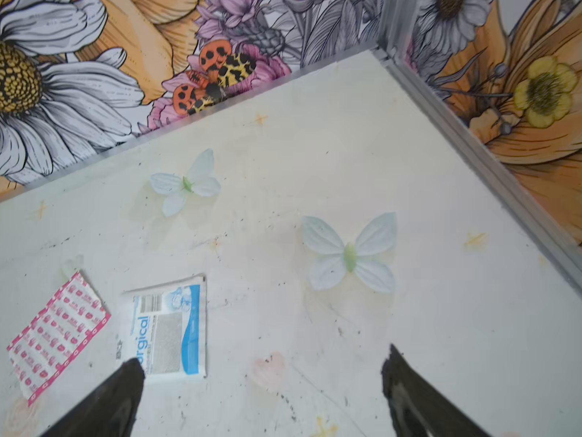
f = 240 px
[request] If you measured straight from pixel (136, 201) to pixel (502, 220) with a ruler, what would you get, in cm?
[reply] My estimate is 44.4 cm.
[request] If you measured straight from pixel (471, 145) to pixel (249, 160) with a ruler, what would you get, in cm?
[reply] My estimate is 31.3 cm.
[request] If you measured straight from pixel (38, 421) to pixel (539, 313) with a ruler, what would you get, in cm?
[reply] My estimate is 50.2 cm.
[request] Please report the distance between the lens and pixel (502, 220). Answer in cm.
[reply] Roughly 27.7 cm from the viewpoint.
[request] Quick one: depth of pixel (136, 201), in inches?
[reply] It's about 13.2 in away.
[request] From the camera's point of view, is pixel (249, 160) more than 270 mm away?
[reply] Yes
